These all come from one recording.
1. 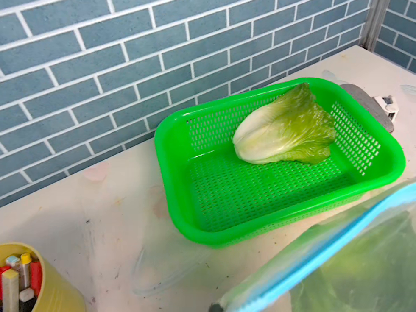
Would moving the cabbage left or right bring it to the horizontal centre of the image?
left
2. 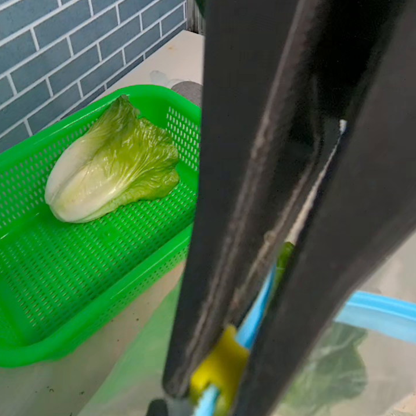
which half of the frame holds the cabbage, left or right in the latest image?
left
